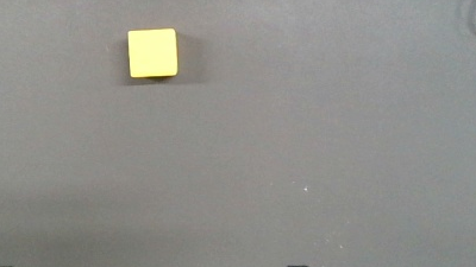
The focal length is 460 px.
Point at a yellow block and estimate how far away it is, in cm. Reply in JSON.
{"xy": [151, 46], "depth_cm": 49.9}
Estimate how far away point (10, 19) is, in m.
0.549
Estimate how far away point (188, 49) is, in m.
0.545
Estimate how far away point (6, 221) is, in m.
0.578
